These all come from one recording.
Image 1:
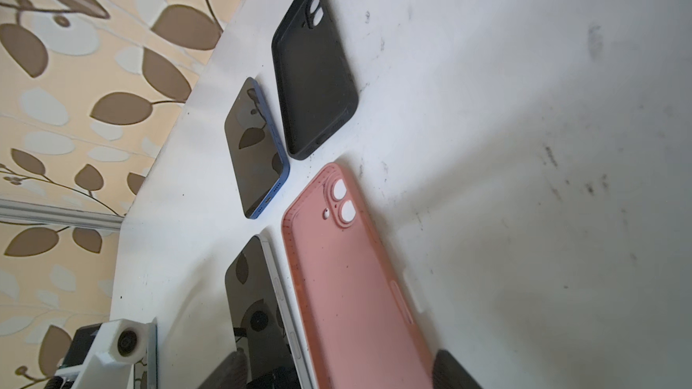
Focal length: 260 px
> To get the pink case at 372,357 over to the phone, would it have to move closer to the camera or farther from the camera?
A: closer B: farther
B
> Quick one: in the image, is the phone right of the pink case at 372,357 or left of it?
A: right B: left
B
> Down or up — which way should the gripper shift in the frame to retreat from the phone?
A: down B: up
A
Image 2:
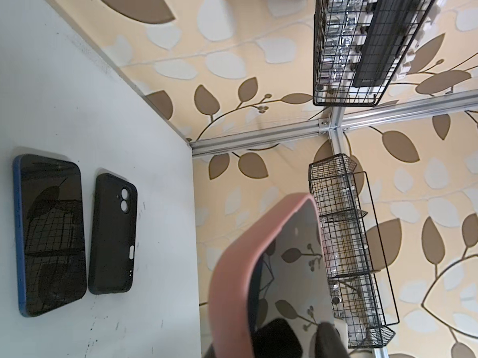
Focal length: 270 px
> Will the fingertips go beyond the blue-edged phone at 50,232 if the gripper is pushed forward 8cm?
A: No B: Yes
A
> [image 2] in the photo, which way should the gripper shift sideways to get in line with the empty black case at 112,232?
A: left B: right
A
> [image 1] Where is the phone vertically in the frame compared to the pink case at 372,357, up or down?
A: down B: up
B
